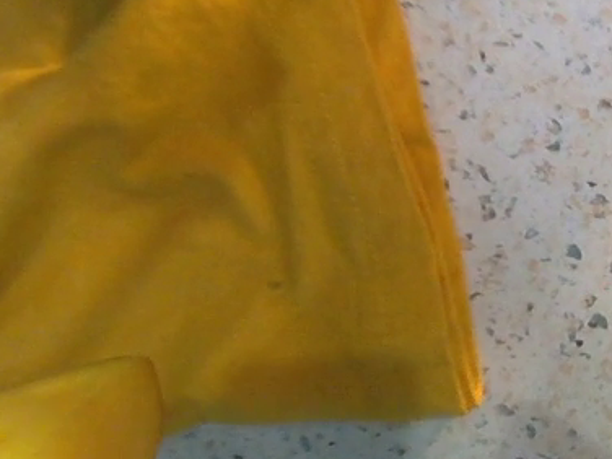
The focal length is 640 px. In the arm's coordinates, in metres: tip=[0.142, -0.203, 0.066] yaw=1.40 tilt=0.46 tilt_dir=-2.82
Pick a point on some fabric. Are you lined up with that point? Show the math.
Fabric: at (157, 148)
Going straight down, the gripper lands at: (457, 301)
Offset right in the image ≈ -0.073 m
Offset up in the image ≈ 0.033 m
Image right, in the arm's axes = (cos(yaw), sin(yaw)) = (cos(1.40), sin(1.40)) = (0.170, 0.985)
Image up, in the arm's axes = (-sin(yaw), cos(yaw)) = (-0.985, 0.170)
Move = offset right × image right + offset up × image up = -0.073 × (0.170, 0.985) + 0.033 × (-0.985, 0.170) = (-0.045, -0.066) m
New position = tip + move = (0.142, -0.203) + (-0.045, -0.066) = (0.097, -0.269) m
Length of the move = √((-0.045)² + (-0.066)²) = 0.080 m
Lined up (within 0.02 m)? 0.080 ≥ 0.02, so no
